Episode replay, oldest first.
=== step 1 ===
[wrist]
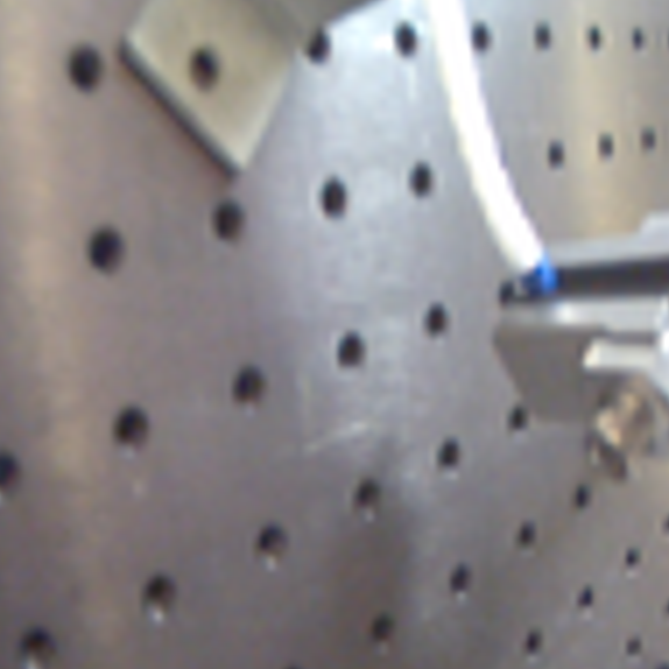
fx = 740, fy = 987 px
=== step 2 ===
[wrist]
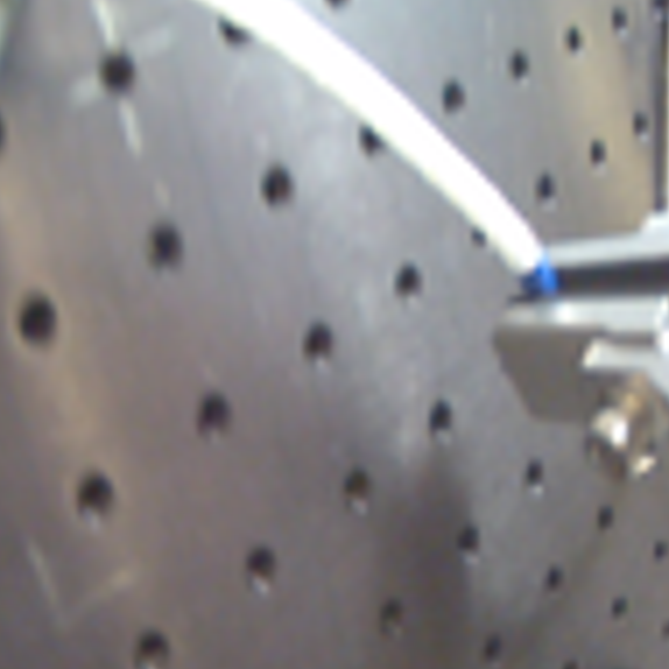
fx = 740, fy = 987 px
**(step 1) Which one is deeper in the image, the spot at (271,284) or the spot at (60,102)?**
spot at (271,284)

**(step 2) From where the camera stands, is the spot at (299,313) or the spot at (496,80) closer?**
spot at (299,313)

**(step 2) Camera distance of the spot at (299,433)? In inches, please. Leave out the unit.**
5.7

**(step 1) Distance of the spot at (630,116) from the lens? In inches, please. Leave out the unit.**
8.4

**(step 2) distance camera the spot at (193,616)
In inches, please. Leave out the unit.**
5.2

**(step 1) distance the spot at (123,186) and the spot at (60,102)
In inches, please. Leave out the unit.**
0.6

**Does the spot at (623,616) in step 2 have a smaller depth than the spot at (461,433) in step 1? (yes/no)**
no

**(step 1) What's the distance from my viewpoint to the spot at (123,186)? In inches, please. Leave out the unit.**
5.0

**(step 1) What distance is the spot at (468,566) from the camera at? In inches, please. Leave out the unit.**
7.0

